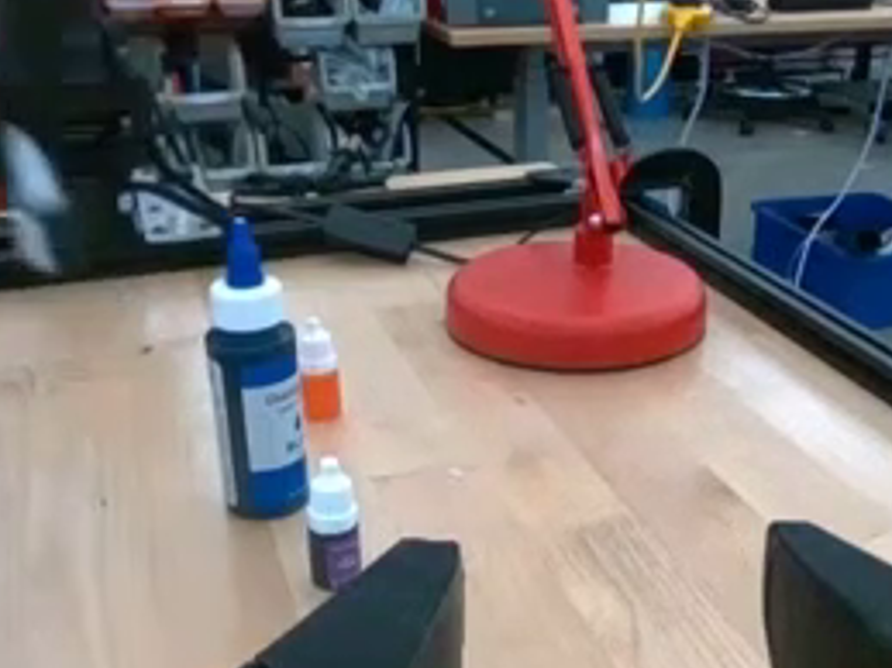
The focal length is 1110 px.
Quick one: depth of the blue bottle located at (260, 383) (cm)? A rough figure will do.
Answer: 43
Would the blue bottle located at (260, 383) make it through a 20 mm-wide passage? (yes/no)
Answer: no
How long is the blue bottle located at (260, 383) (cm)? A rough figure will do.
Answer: 12
